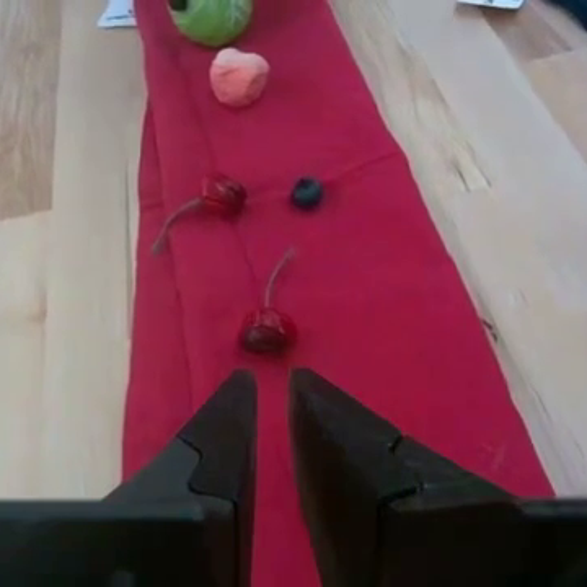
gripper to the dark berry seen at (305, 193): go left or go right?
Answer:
right
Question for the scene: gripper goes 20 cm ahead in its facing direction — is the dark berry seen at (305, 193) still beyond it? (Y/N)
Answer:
N
